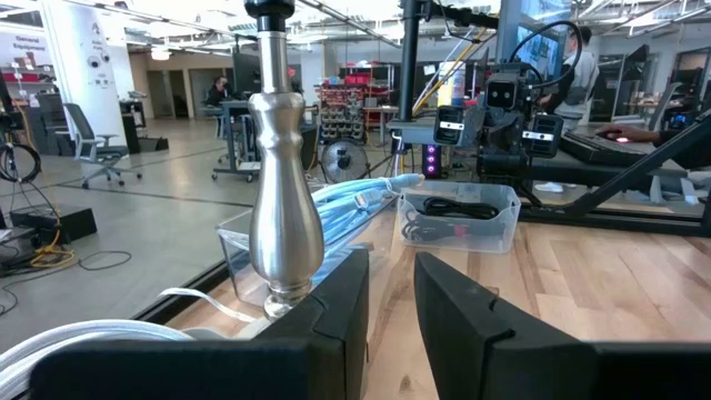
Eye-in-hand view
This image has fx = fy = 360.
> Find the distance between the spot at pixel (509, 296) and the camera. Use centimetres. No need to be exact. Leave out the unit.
38
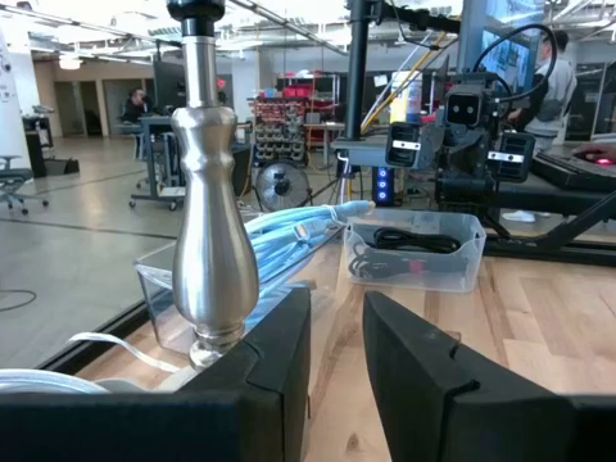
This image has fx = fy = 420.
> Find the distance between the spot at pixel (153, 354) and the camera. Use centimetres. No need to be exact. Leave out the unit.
38
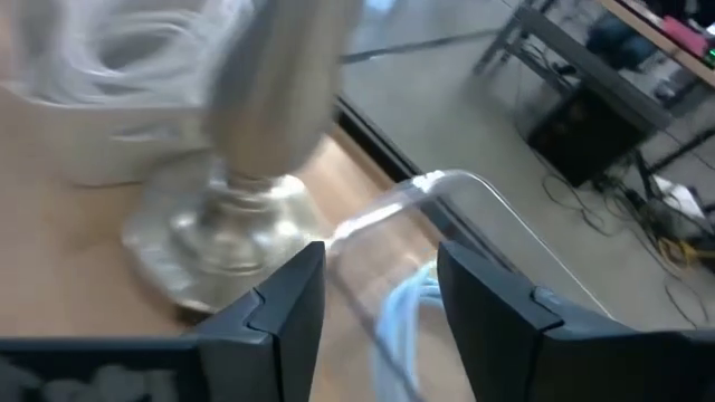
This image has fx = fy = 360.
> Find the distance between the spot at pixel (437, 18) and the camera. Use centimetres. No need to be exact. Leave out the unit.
308
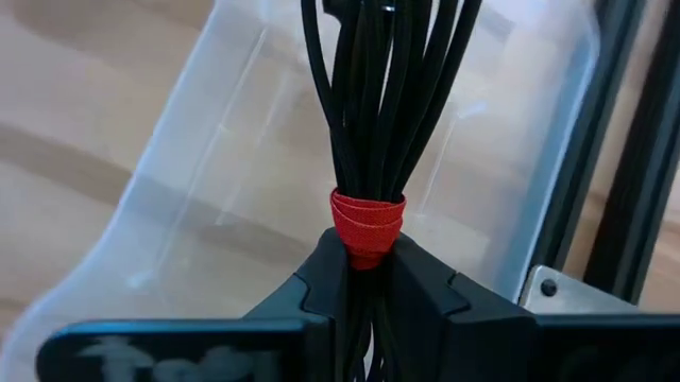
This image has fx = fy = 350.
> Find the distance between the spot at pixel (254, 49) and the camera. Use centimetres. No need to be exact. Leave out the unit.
18
